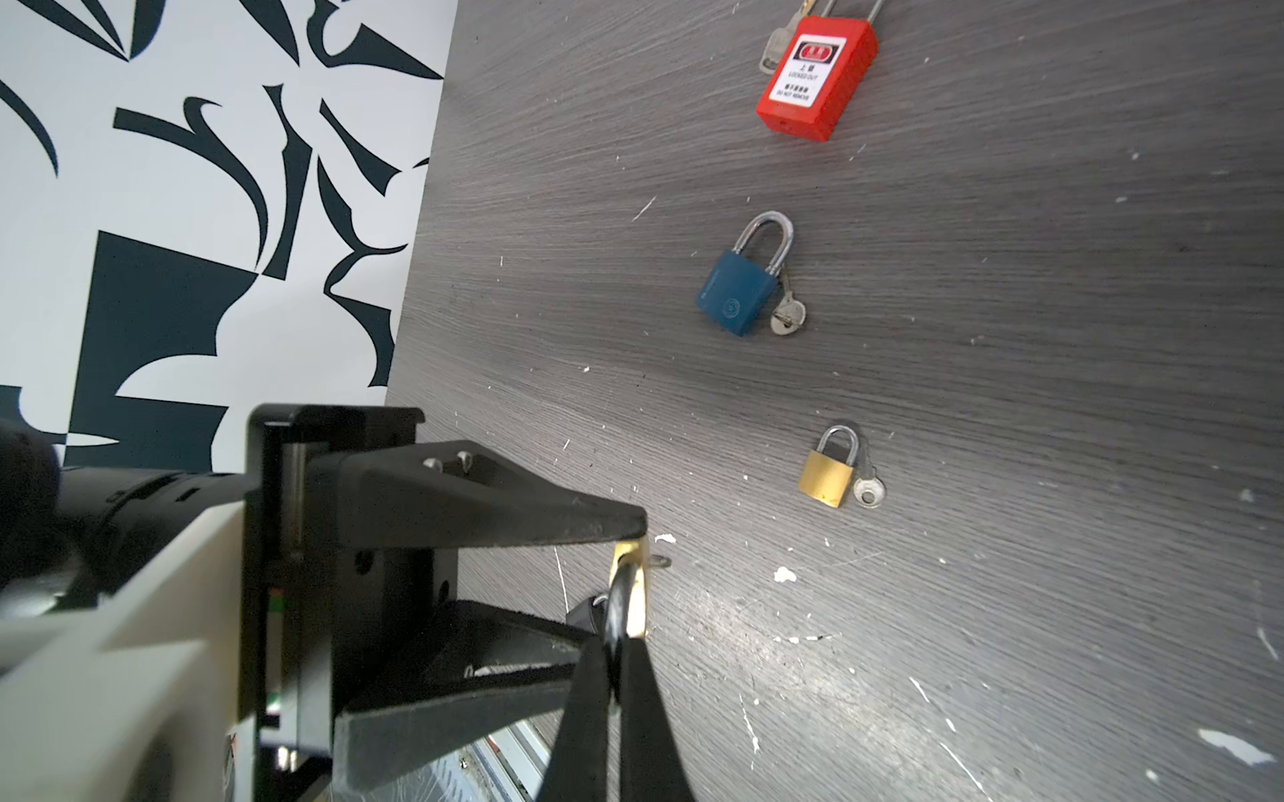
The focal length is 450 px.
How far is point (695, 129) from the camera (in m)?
0.300
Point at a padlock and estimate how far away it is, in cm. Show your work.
Position in the image: (737, 291)
Edges: (724, 252), (776, 285)
Apparent size = sqrt((776 - 724)**2 + (285 - 252)**2) = 62 px
True size ~ 3.6 cm
Depth = focal length * true size / apparent size = 450 * 3.6 / 62 = 26.1 cm
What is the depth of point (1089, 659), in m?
0.154
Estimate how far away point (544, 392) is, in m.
0.384
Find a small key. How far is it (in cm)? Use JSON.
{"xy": [778, 43], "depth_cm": 26.1}
